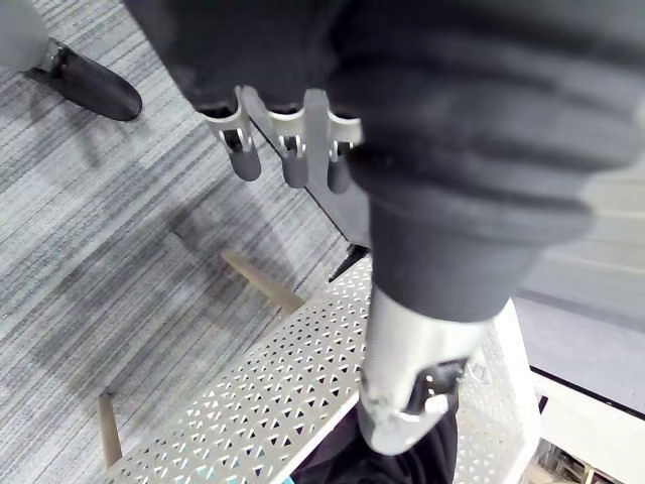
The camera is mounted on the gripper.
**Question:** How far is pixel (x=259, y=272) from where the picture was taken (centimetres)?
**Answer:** Approx. 55.1 cm.

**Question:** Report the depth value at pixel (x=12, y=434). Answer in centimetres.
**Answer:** Approx. 49.6 cm.

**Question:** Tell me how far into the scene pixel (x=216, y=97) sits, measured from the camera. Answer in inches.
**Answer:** Approx. 3.3 in.

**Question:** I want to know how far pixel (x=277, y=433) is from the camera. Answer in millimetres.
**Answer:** Approx. 201 mm.

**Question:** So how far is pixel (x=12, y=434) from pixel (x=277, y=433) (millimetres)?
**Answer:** Approx. 606 mm.

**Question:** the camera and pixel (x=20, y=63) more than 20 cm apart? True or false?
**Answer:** True.

